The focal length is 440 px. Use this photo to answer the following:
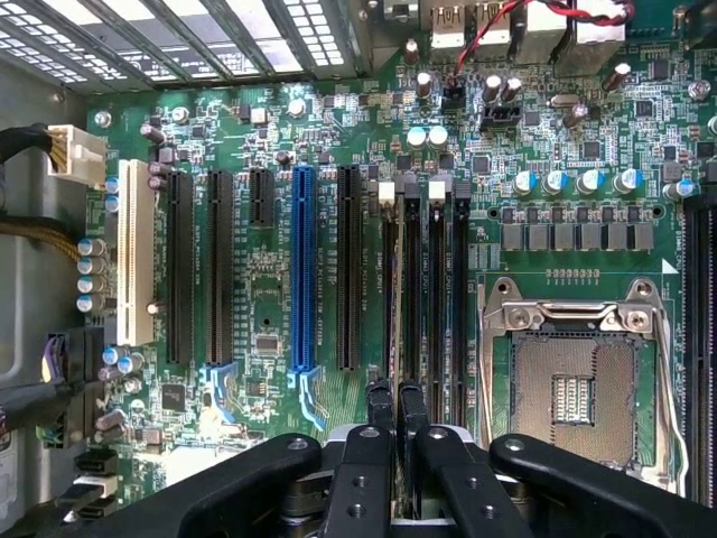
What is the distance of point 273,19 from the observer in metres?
0.156

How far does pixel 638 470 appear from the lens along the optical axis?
0.588 ft

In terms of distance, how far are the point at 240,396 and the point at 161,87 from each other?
15.4 cm

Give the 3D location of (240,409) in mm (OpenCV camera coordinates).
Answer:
(-56, 64, 208)

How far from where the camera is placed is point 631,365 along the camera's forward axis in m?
0.181

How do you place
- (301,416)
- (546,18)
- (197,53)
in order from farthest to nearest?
(301,416) > (197,53) > (546,18)

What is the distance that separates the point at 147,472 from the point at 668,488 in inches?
9.19

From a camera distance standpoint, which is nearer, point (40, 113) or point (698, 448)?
point (698, 448)

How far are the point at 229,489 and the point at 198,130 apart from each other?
0.177m

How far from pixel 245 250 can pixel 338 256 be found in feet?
0.152

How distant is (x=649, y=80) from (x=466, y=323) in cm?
12.7

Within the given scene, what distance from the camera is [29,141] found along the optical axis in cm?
16.8

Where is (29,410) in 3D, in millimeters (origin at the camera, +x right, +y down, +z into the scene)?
(-115, 48, 153)

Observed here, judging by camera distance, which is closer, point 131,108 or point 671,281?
point 671,281

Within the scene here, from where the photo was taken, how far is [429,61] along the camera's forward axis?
0.194 m

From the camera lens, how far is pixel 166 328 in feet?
0.669

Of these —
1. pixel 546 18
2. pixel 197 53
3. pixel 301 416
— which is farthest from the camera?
pixel 301 416

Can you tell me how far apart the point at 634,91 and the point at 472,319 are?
4.64 inches

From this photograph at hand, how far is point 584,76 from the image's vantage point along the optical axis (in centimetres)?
18.6

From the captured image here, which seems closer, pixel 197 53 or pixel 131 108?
pixel 197 53

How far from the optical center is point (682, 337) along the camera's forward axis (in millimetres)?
179

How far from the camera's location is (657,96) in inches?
7.17

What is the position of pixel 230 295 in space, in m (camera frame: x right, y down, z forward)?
(-0.060, 0.010, 0.207)
